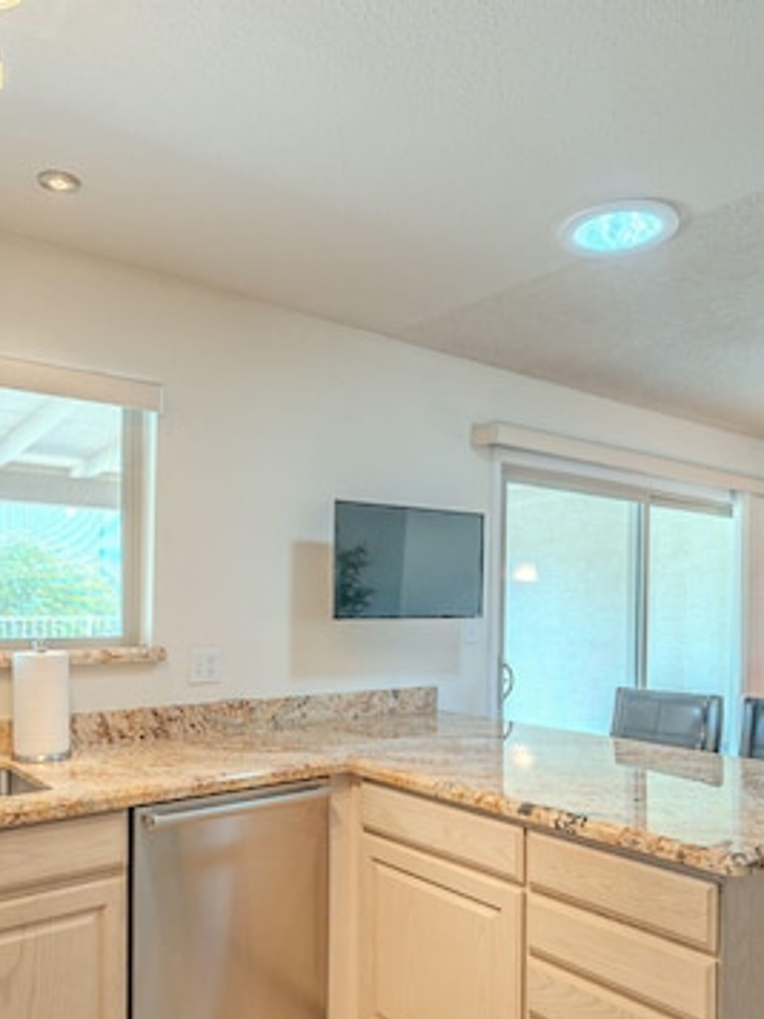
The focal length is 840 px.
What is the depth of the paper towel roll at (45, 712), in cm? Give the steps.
Edges: (40, 648), (41, 762)
True size ~ 30.1 cm
Apparent size = sqrt((41 - 40)**2 + (762 - 648)**2) = 114 px
Distance from the camera = focal length * true size / apparent size = 840 * 30.1 / 114 = 221.8 cm
